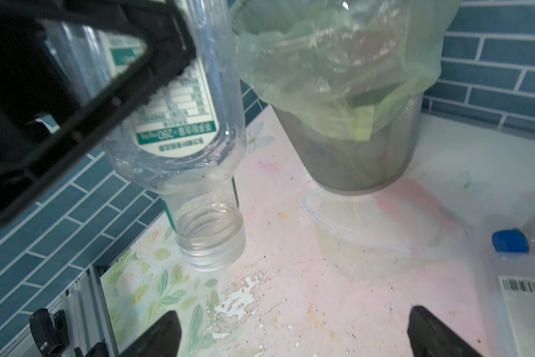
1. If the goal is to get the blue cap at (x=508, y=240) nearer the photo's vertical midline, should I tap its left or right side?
right
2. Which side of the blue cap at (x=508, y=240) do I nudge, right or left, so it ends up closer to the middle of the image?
right
